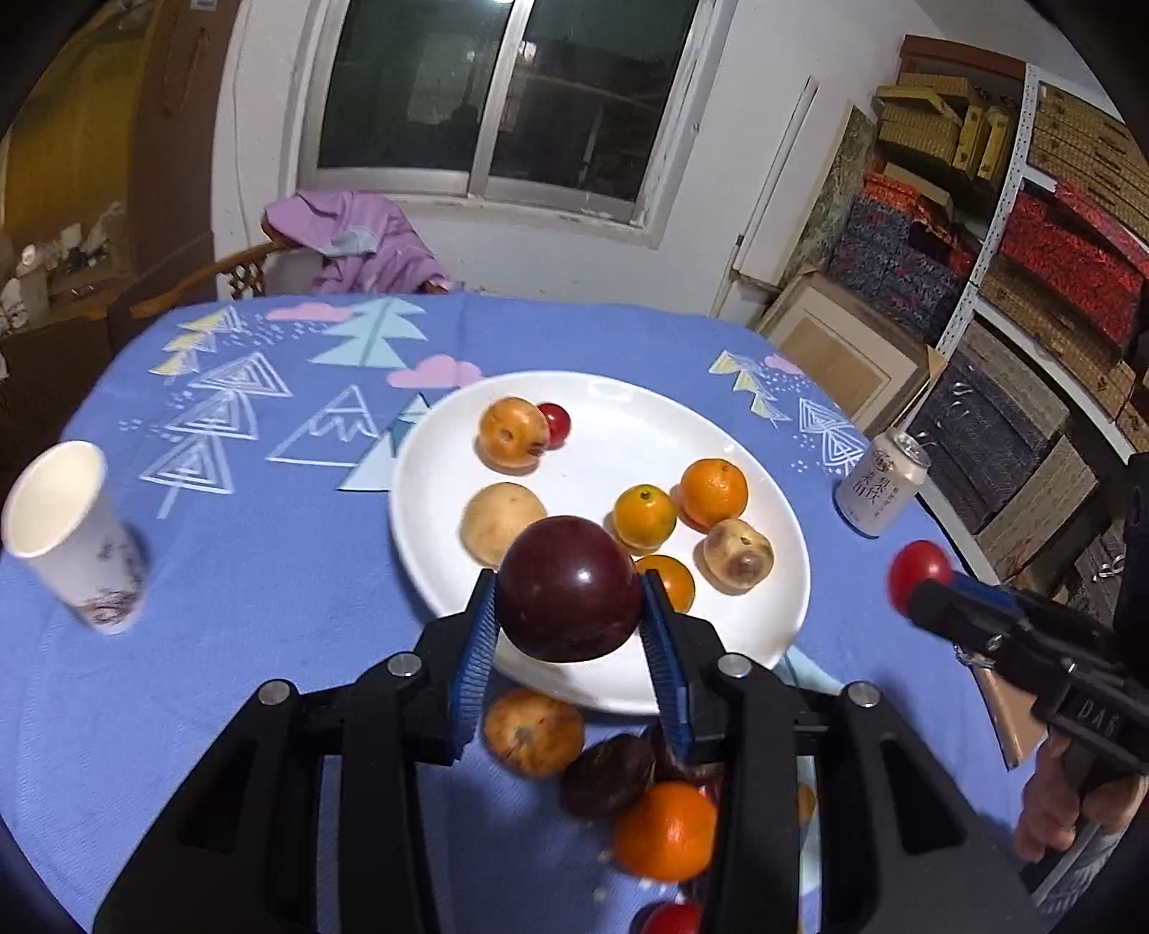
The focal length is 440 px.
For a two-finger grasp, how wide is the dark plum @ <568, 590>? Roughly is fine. Roughly 0.04 metres
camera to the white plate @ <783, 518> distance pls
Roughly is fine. Roughly 0.28 metres
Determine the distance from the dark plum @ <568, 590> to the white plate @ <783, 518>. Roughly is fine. Roughly 0.23 metres
